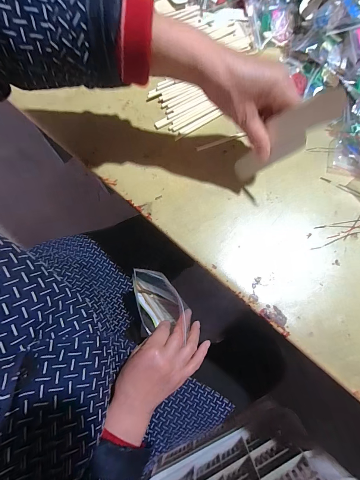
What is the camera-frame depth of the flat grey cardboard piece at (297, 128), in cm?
28.5
